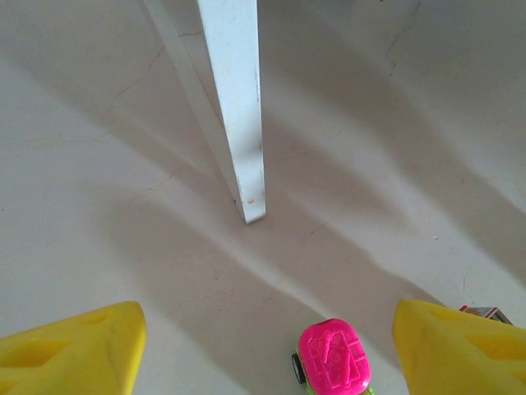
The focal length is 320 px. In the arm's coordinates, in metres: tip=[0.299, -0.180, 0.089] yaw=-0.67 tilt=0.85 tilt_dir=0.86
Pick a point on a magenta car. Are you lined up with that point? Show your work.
Magenta car: pixel (329, 360)
Spot straight below the gripper: (262, 324)
Error right in the picture ≈ 0.025 m
Error up in the picture ≈ -0.015 m
Picture right, in the arm's axes = (cos(yaw), sin(yaw)) = (cos(-0.67), sin(-0.67)) = (0.784, -0.621)
Picture up, in the arm's axes = (-sin(yaw), cos(yaw)) = (0.621, 0.784)
Move = error right × picture right + error up × picture up = 0.025 × (0.784, -0.621) + (-0.015) × (0.621, 0.784) = (0.010, -0.027) m
Goal = tip + move = (0.299, -0.180) + (0.010, -0.027) = (0.309, -0.207) m
Distance to move = √(0.010² + (-0.027)²) = 0.029 m
Lined up (within 0.02 m)? 0.029 ≥ 0.02, so no
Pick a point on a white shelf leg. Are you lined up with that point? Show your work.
White shelf leg: pixel (242, 123)
Spot straight below the gripper: (262, 324)
Error right in the picture ≈ -0.008 m
Error up in the picture ≈ 0.052 m
Picture right, in the arm's axes = (cos(yaw), sin(yaw)) = (cos(-0.67), sin(-0.67)) = (0.784, -0.621)
Picture up, in the arm's axes = (-sin(yaw), cos(yaw)) = (0.621, 0.784)
Move = error right × picture right + error up × picture up = -0.008 × (0.784, -0.621) + 0.052 × (0.621, 0.784) = (0.026, 0.046) m
Goal = tip + move = (0.299, -0.180) + (0.026, 0.046) = (0.325, -0.134) m
Distance to move = √(0.026² + 0.046²) = 0.053 m
Lined up (within 0.02 m)? 0.053 ≥ 0.02, so no
